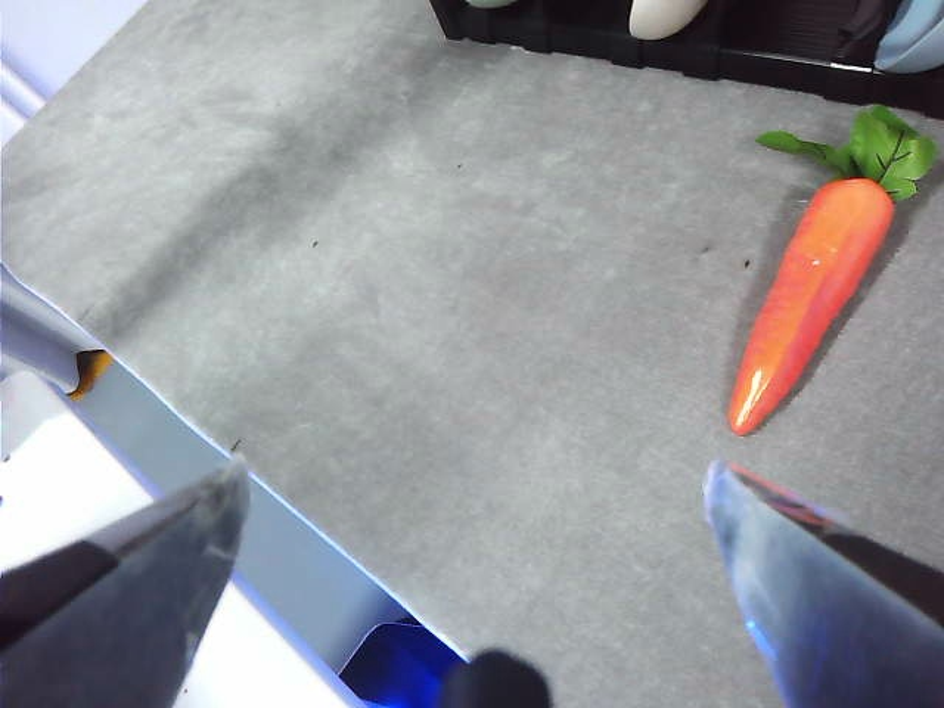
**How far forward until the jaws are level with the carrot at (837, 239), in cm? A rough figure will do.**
20 centimetres

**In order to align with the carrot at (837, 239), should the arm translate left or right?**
right

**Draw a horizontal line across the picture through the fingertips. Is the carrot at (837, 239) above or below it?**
above

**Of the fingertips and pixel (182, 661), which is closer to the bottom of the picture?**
pixel (182, 661)

